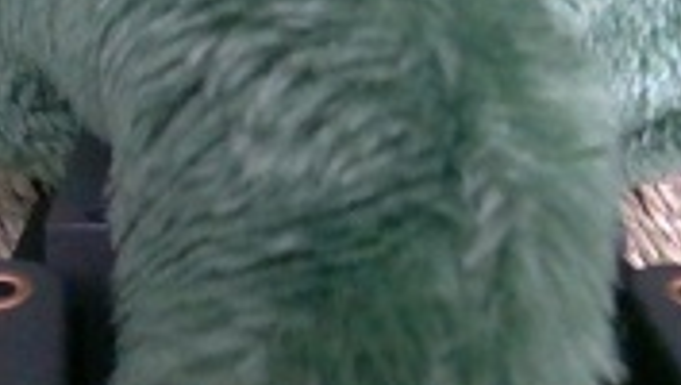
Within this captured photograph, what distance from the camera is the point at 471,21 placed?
0.063m

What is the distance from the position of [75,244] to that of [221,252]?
0.070 ft

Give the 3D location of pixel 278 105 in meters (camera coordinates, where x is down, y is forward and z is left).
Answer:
(-0.006, 0.060, 0.005)

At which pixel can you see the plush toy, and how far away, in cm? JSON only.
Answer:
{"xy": [328, 28], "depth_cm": 6.0}

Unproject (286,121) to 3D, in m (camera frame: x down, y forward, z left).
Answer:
(-0.005, 0.060, 0.004)

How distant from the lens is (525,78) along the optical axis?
63mm

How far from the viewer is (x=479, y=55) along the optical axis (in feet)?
0.205

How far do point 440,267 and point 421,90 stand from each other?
1.3 cm

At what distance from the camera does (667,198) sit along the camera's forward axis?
0.162 meters

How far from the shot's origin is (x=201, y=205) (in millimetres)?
62

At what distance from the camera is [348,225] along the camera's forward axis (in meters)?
0.060

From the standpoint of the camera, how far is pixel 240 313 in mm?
61

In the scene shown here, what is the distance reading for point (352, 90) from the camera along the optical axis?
0.197ft
